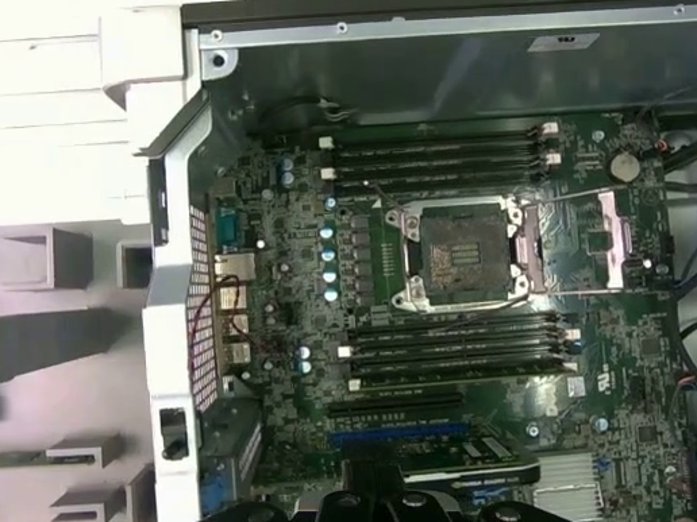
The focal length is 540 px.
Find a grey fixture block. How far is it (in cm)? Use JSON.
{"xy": [57, 259], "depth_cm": 33.3}
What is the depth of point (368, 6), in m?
0.214
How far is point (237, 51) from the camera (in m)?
0.214
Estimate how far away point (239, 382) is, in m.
0.348
